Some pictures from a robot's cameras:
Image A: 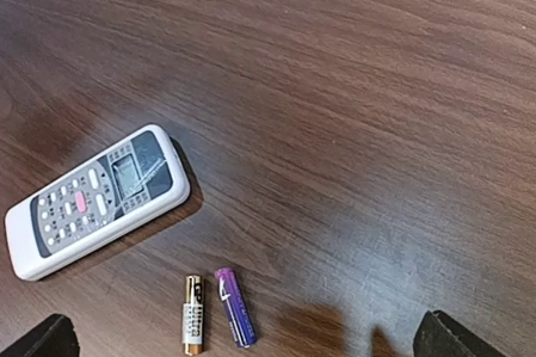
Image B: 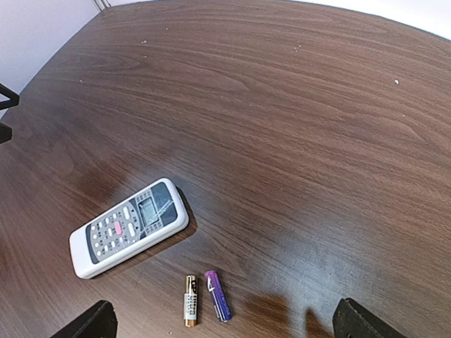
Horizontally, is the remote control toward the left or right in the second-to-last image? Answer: left
